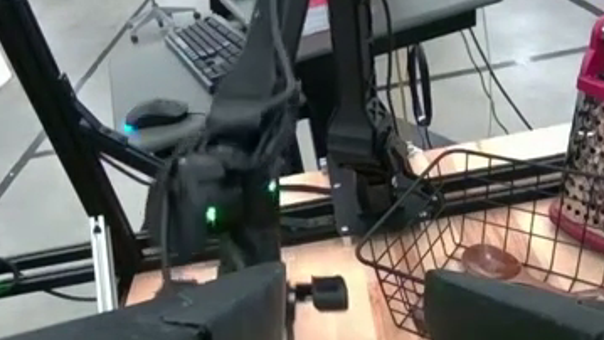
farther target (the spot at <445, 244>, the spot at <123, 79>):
spot at <123, 79>
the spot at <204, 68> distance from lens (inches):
46.9
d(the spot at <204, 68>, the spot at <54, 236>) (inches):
67.4
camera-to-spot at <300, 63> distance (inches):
39.9
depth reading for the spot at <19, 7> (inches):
23.4
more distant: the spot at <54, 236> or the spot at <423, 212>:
spot at <54, 236>
